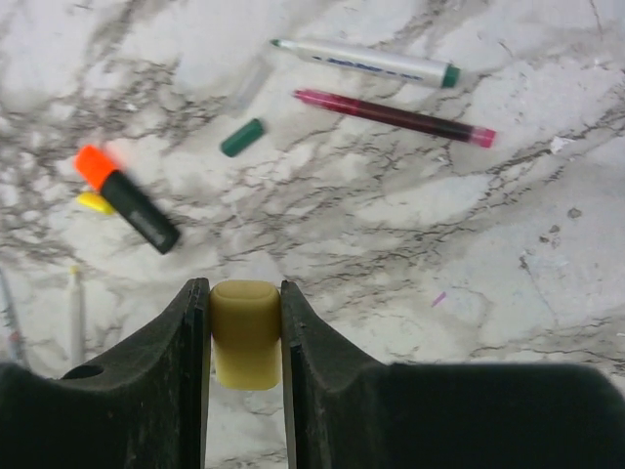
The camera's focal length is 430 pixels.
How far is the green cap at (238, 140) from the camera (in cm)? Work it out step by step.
True span ≈ 3.3 cm
Endpoints: (223, 152), (262, 123)
Span in pixels = √((262 - 223)² + (152 - 123)²) = 49 px
Depth = focal length · true span / span in pixels = 430 · 3.3 / 49 = 29.0 cm
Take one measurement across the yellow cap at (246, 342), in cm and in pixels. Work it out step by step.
True span ≈ 3.9 cm
Endpoints: (246, 280), (246, 390)
Span in pixels = 390 - 280 = 110 px
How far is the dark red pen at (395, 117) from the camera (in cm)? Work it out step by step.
True span ≈ 11.5 cm
Endpoints: (294, 94), (493, 139)
Span in pixels = √((493 - 294)² + (139 - 94)²) = 204 px
Depth = focal length · true span / span in pixels = 430 · 11.5 / 204 = 24.2 cm
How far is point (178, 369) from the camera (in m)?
0.08
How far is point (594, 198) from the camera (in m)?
0.21
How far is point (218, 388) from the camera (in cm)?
34.2
